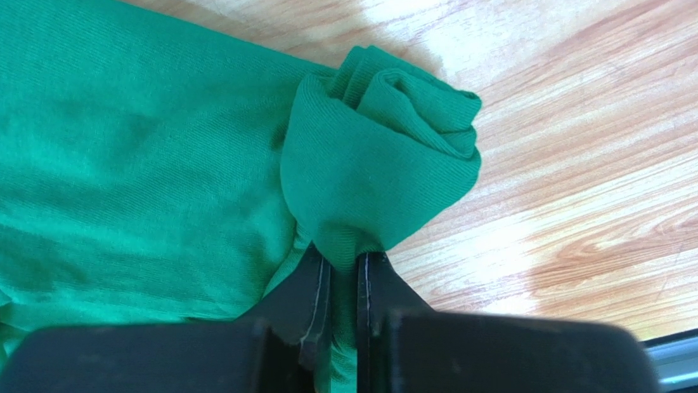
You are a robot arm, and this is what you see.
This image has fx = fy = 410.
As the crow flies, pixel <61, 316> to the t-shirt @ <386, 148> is one hundred fifty-three millimetres.
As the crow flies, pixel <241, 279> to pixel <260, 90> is seventy-five millimetres.
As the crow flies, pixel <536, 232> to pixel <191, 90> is one hundred forty millimetres.
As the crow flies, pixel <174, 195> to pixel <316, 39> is seventy-two millimetres.
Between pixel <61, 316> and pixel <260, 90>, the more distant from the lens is pixel <61, 316>.
